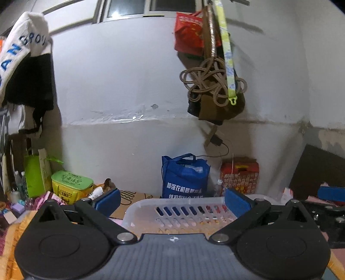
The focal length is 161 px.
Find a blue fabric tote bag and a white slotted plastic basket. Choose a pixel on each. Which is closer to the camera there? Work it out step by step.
Blue fabric tote bag: at (184, 178), depth ≈ 81.1 cm
White slotted plastic basket: at (178, 210), depth ≈ 28.8 cm
Compare the depths: 28.8 < 81.1
Answer: white slotted plastic basket
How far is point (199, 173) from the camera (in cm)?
81.5
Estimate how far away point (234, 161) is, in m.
0.960
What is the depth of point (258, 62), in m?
0.810
